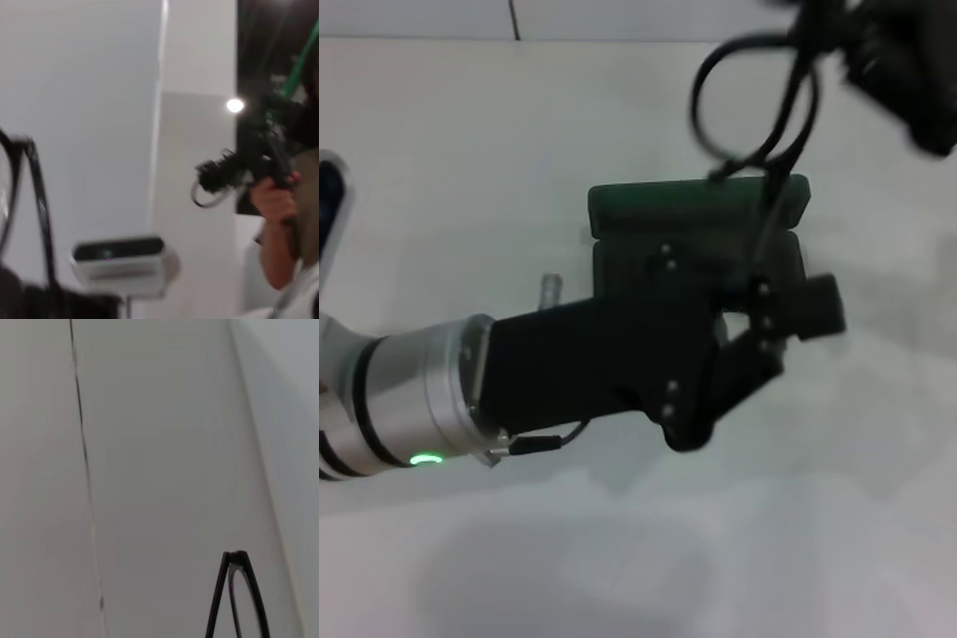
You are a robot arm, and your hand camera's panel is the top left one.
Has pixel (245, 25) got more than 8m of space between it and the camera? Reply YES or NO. NO
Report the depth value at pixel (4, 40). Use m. 0.91m
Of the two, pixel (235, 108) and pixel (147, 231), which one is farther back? Pixel (235, 108)
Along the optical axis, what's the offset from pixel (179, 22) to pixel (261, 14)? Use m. 1.60m
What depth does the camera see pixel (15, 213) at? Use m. 0.79m
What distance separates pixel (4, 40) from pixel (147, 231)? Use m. 0.51m
